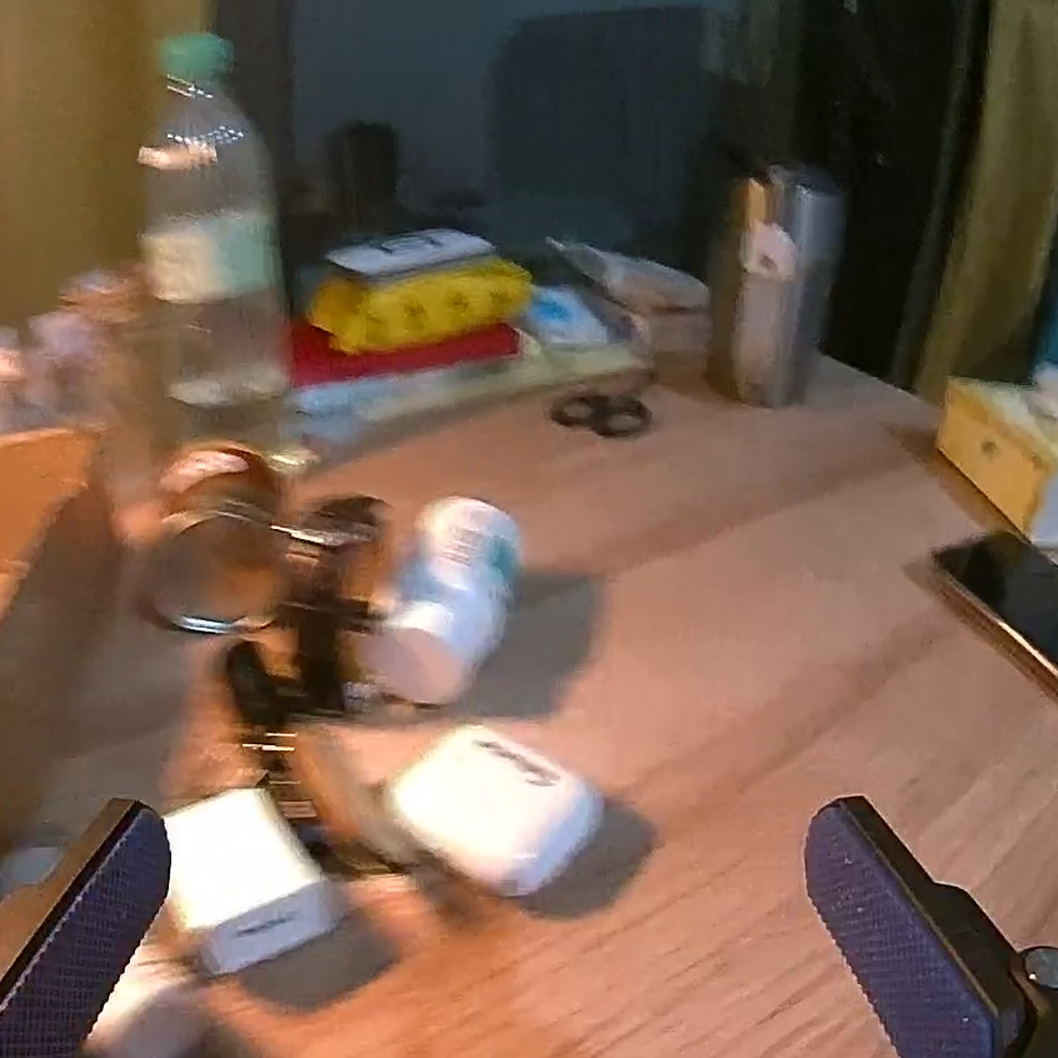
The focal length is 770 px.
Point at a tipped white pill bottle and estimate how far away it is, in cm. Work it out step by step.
Pixel: (449, 610)
Opposite edges: (385, 586), (504, 626)
Span in the image = sqrt((504 - 385)^2 + (626 - 586)^2) = 126 px
Physical span: about 4.2 cm
Depth = focal length * physical span / span in the image = 770 * 4.2 / 126 = 25.7 cm
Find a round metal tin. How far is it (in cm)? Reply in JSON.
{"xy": [218, 560], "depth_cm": 28.2}
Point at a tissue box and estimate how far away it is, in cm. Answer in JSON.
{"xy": [1037, 460], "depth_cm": 32.8}
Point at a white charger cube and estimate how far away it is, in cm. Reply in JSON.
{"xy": [249, 886], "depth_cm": 17.3}
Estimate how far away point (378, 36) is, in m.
0.537
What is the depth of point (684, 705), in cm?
26.3
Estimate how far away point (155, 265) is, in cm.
32.7
